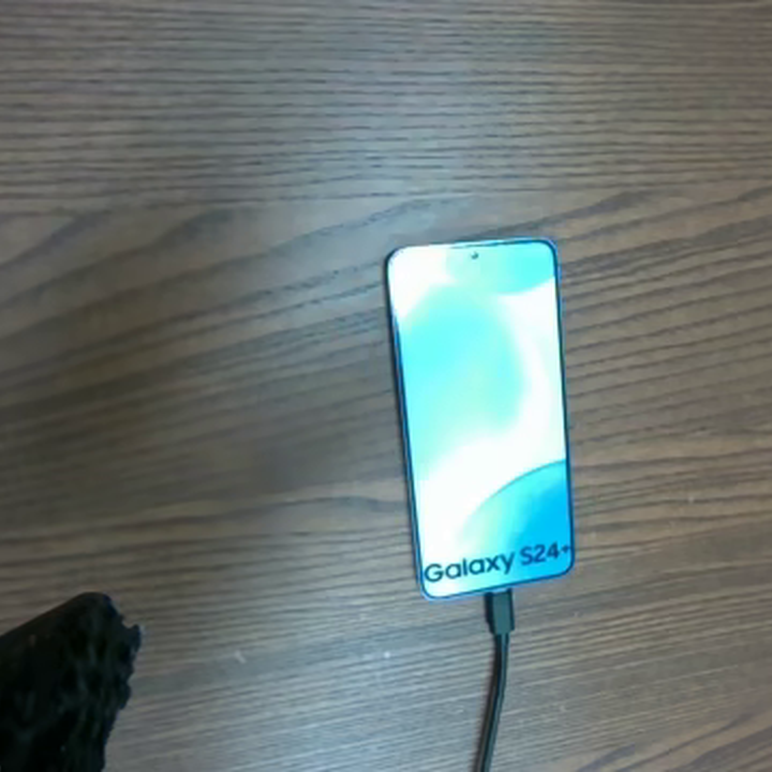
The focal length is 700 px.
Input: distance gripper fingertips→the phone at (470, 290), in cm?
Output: Approx. 21.8 cm
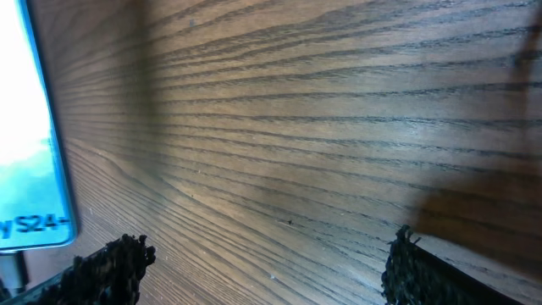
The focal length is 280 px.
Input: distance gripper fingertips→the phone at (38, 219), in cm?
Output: Approx. 13.3 cm
